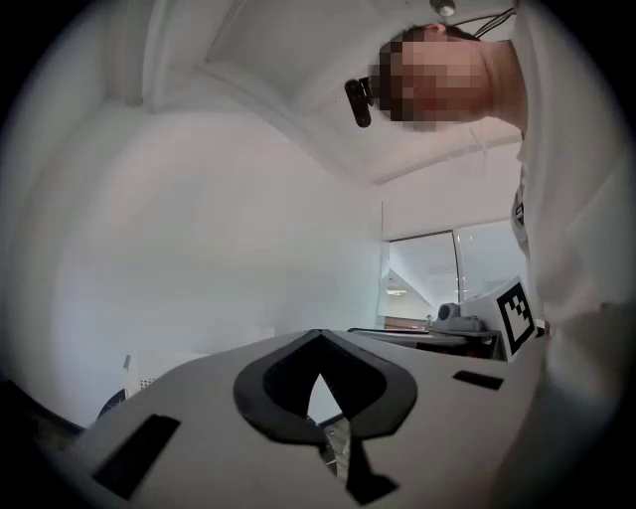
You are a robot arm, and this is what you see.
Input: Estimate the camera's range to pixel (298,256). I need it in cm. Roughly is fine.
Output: 108 cm
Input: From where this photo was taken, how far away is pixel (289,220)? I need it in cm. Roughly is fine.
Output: 107 cm
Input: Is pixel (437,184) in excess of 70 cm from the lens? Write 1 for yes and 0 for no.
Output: 1
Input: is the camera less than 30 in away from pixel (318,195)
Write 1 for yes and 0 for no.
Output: 0
